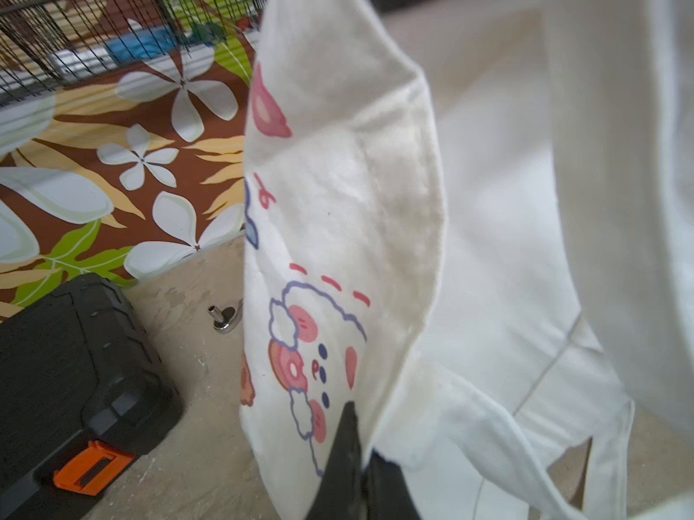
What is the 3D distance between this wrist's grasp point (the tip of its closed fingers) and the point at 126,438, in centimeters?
30.5

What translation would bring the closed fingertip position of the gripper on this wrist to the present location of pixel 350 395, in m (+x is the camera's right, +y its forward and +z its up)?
(-0.004, 0.022, -0.002)

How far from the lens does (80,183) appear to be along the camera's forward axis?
17.78 inches

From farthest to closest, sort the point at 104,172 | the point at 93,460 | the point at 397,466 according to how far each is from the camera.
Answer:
1. the point at 104,172
2. the point at 93,460
3. the point at 397,466

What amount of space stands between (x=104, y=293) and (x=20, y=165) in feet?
0.64

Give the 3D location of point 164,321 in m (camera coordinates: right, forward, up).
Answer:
(-0.268, 0.450, -0.085)

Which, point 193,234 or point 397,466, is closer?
point 397,466

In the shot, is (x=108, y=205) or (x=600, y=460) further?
(x=108, y=205)

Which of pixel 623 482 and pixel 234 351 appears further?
pixel 234 351

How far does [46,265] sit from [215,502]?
18.12 inches

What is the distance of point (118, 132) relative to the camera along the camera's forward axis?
0.44m

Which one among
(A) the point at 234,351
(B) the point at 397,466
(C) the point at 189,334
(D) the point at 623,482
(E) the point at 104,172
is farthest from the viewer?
(E) the point at 104,172

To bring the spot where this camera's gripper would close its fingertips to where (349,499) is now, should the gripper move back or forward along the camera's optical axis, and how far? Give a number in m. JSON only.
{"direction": "back", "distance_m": 0.035}

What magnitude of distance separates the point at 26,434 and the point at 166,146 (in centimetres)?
36.6

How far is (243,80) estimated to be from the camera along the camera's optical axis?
463 millimetres

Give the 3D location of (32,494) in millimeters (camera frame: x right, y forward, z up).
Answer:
(-252, 254, -177)

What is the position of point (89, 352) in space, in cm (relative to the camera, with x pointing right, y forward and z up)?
(-27.5, 33.2, -9.3)

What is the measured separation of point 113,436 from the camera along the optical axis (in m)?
0.28

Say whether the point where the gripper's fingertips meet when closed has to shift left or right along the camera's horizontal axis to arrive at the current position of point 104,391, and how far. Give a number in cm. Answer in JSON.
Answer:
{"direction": "left", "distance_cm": 23.3}

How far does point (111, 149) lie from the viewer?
0.45m

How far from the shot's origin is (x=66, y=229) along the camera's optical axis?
47.7 centimetres

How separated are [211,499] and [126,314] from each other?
24.6 cm

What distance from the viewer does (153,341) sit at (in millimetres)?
428

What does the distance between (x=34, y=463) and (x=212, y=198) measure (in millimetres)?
387

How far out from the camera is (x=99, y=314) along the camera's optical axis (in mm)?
376

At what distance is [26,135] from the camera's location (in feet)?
1.32

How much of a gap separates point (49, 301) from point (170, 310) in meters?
0.14
